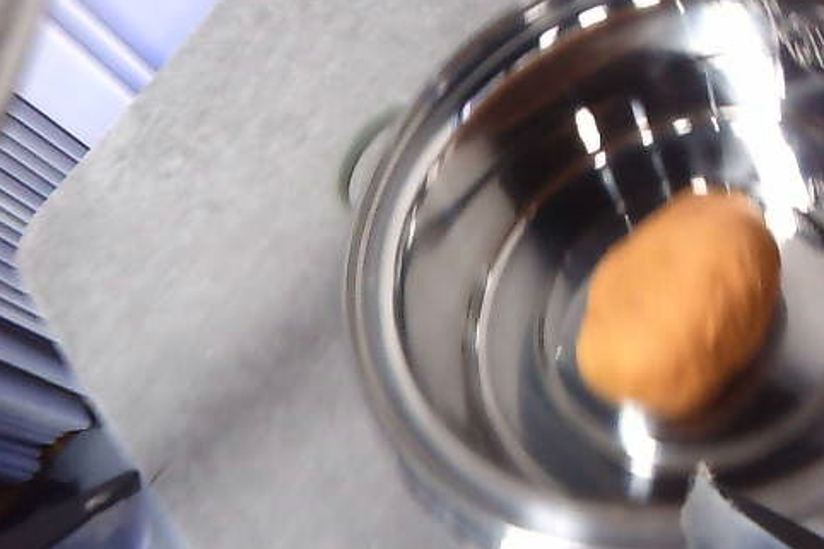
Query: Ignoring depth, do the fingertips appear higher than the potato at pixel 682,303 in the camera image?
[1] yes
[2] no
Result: [2] no
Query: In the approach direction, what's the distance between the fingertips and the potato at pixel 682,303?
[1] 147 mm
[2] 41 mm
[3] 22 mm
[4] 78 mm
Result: [1] 147 mm
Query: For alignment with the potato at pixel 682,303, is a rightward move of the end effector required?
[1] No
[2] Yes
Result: [2] Yes
